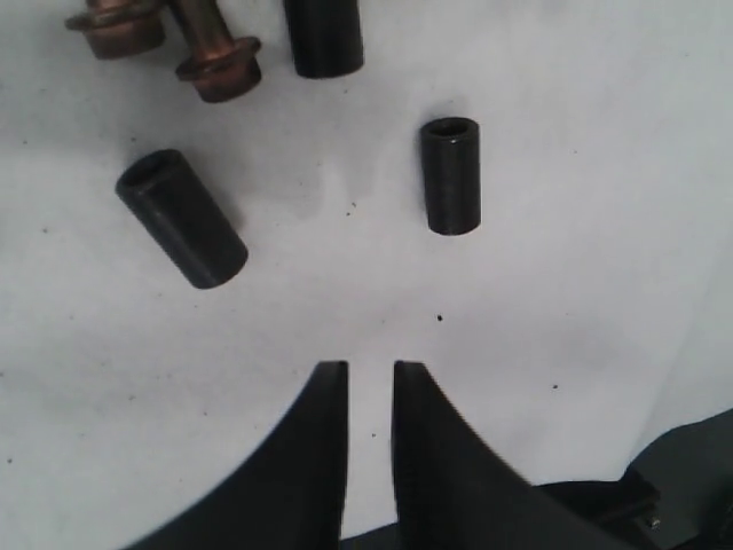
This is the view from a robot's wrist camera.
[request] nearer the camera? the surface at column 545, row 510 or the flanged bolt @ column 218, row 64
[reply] surface at column 545, row 510
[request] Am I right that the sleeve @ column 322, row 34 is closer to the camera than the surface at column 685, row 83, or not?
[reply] Yes
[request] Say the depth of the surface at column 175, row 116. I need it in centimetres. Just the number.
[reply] 13.9
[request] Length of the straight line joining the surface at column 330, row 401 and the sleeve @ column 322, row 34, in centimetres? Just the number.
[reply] 8.4
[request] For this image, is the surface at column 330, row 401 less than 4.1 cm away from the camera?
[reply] No
